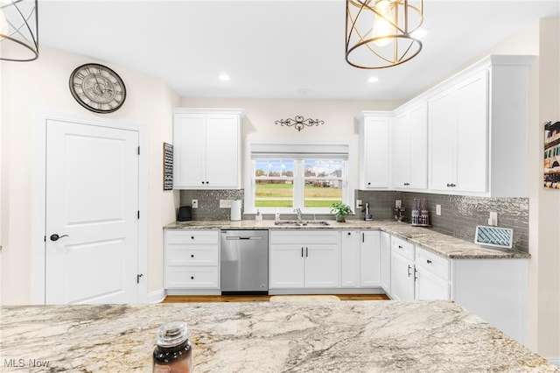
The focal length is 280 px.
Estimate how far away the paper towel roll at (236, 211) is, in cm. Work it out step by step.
Edge pixels: (236, 199), (235, 221)
Real size ≈ 31.9 cm
Size in pixels = √((236 − 235)² + (221 − 199)²) = 22 px
Distance from the camera = focal length × real size ÷ size in pixels = 280 × 31.9 ÷ 22 = 406.0 cm
